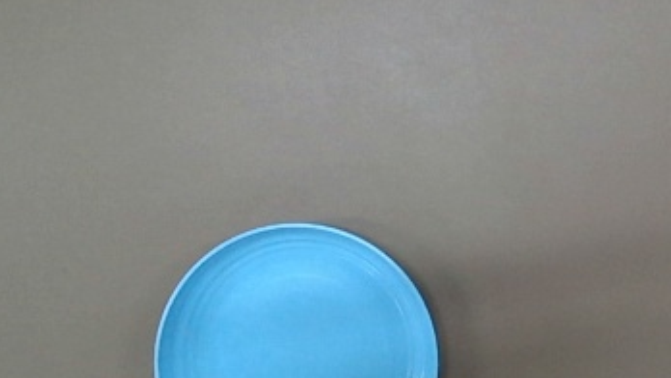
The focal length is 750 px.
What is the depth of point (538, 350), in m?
0.55
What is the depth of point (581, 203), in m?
0.55
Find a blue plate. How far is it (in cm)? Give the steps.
Pixel: (295, 338)
Endpoints: (157, 363), (436, 363)
Span in pixels = 436 - 157 = 279 px
Actual span ≈ 19.7 cm
Depth = focal length * actual span / span in pixels = 750 * 19.7 / 279 = 53.0 cm
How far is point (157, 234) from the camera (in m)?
0.54
